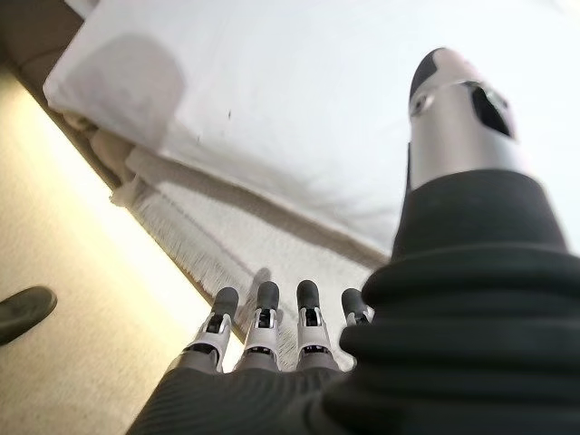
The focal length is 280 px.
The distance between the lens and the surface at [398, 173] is 25.4 cm.
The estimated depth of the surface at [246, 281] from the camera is 31.7 cm.
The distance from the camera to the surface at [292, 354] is 30.2 cm.
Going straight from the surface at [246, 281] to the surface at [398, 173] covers 19.5 cm.
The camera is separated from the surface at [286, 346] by 30.4 cm.
